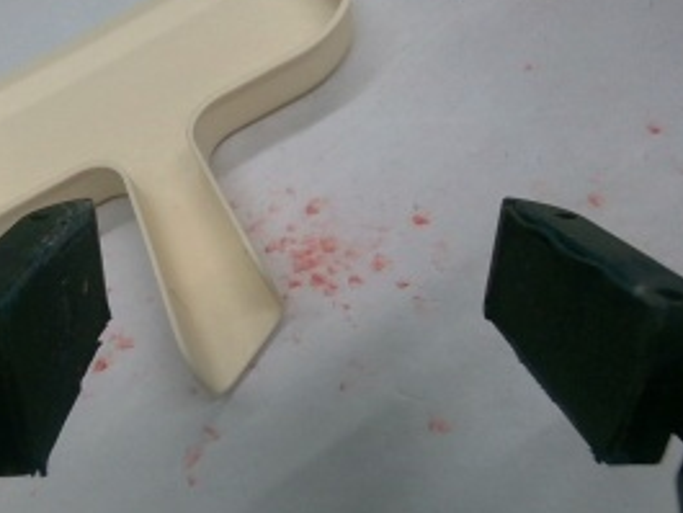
- What's the distance to the point at 431,475 from the camera position? I need it in mm. Return JSON.
- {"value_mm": 131}
- Find the depth of the point at 521,503. I need it in mm. Return JSON.
- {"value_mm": 126}
- What's the depth of the point at 127,45 in this frame? I need it in mm. Return JSON.
- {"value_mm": 230}
- In this image, is the point at 101,436 over 100 millimeters away from the camera? Return JSON.
- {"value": true}
- Between the point at 431,475 and the point at 101,436, what's the distance? I need it in mm. Return JSON.
- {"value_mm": 88}
- how much further is the point at 189,176 than the point at 527,333 from the cam
I need it in mm. Return JSON.
- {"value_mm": 91}
- Can you tell if the point at 539,416 is more than 190 millimeters away from the camera? Return JSON.
- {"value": false}
- Based on this photo, what's the distance between the point at 539,416 and the point at 521,503? I need it in mm. Return JSON.
- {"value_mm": 20}
